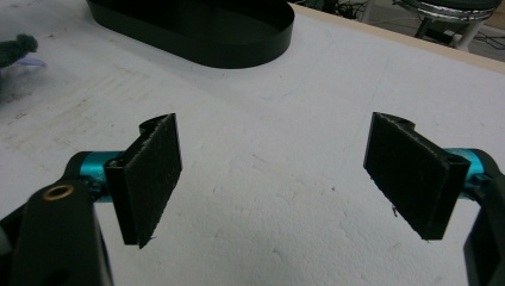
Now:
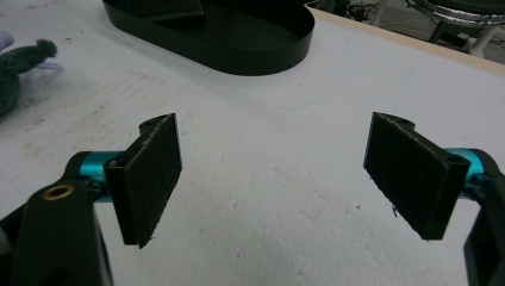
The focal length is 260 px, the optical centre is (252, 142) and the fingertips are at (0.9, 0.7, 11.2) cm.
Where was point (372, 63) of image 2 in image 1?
[351, 55]
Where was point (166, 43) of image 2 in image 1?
[150, 39]
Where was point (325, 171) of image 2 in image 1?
[303, 156]
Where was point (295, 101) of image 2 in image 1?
[275, 92]
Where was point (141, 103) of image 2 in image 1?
[123, 96]
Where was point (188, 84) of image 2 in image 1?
[171, 77]
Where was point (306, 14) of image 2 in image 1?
[286, 8]
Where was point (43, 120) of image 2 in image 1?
[25, 114]
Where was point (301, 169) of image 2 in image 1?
[279, 155]
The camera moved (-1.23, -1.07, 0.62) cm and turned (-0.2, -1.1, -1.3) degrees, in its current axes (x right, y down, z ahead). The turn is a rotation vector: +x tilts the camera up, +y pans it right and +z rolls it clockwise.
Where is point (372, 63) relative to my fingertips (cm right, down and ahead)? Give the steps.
In image 1: (351, 55)
Lens distortion: small
Without the rotation = (351, 55) rotated by (0.2, 1.1, 1.3) degrees = (359, 56)
Parallax in x = 359 - 372 = -13 px
Pixels from centre = 359 - 252 = 107 px
Depth = (focal length * move right - pixels from centre * move ahead) / parallax = (260 * (-1.23) - 107 * 0.62) / (-13) = (-319.8 - 66.34) / (-13) = -386.14 / (-13) = 29.7 cm
Right of the camera = (x - centre x) * depth / focal length = (372 - 252) * 29.7 / 260 = 13.7 cm
Down from the camera = (y - centre y) * depth / focal length = (63 - 142) * 29.7 / 260 = -9.0 cm
Offset = (right, down, depth) - fingertips = (13.7, -9.0, 29.7) - (0.9, 0.7, 11.2) = (12.8, -9.7, 18.5) cm
Between the fingers? no
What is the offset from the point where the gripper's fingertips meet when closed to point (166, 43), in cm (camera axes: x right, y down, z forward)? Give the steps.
In image 1: (150, 39)
Lens distortion: small
Without the rotation = (150, 39) rotated by (0.2, 1.1, 1.3) degrees = (158, 36)
Parallax in x = 158 - 166 = -8 px, too small to triangulate
Depth by eye ≈ 29.7 cm
Right of the camera = (x - centre x) * depth / focal length = (166 - 252) * 29.7 / 260 = -9.8 cm
Down from the camera = (y - centre y) * depth / focal length = (43 - 142) * 29.7 / 260 = -11.3 cm
Offset = (right, down, depth) - fingertips = (-9.8, -11.3, 29.7) - (0.9, 0.7, 11.2) = (-10.7, -12.0, 18.5) cm
Between the fingers? no
